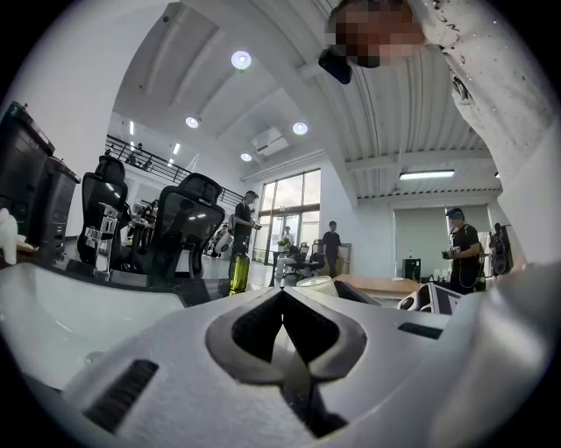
Q1. Quick one: depth of the spot at pixel (305, 147), in meters?
A1. Roughly 5.06 m

Q2. Can you tell me whether the spot at pixel (310, 203) or the spot at pixel (349, 227) is closer to the camera?
A2. The spot at pixel (349, 227)

Q3. Find the distance between the spot at pixel (291, 185) and the camera. I need it in meters.
A3. Roughly 5.76 m

Q4. If you measured from the camera, would the spot at pixel (345, 236) or the spot at pixel (323, 185) be closer?
A4. The spot at pixel (345, 236)

Q5. How far does the camera sit from the spot at pixel (252, 114), in meters?
A5. Roughly 3.87 m

